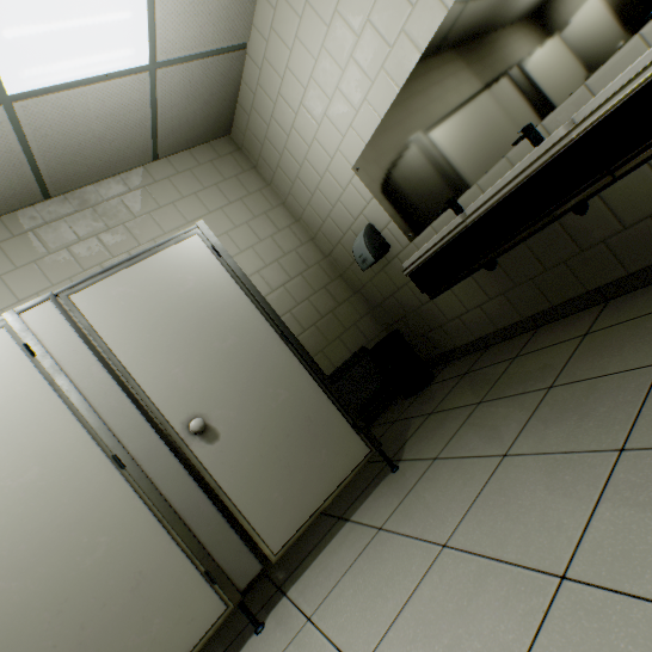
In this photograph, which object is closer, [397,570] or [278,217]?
[397,570]

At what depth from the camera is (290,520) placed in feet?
6.63

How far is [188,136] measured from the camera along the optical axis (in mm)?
3791

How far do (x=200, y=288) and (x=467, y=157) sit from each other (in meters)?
1.91

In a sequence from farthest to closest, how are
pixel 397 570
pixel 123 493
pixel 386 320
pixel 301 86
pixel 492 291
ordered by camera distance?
1. pixel 386 320
2. pixel 301 86
3. pixel 492 291
4. pixel 123 493
5. pixel 397 570

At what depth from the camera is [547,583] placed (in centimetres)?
102

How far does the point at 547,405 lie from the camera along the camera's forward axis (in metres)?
1.80

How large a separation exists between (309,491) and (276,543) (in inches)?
12.2

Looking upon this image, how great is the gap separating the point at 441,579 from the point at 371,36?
10.0ft

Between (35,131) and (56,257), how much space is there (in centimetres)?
92

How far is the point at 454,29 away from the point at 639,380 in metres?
2.08

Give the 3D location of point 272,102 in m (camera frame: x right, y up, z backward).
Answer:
(-0.48, 2.01, -3.52)

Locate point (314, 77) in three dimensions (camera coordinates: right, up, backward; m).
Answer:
(-0.09, 1.93, -3.05)

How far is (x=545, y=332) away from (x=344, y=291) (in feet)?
6.60

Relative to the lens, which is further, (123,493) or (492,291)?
(492,291)

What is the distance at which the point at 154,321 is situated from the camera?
2110 millimetres

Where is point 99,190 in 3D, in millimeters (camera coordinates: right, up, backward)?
(-2025, 1206, -3481)

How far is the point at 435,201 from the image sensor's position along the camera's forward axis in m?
2.88

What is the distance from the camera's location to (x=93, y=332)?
198 cm

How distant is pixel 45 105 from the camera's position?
8.57ft

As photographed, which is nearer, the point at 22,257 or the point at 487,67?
the point at 487,67

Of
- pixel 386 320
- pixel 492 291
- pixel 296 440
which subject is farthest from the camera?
pixel 386 320

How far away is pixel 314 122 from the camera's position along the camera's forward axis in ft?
10.8
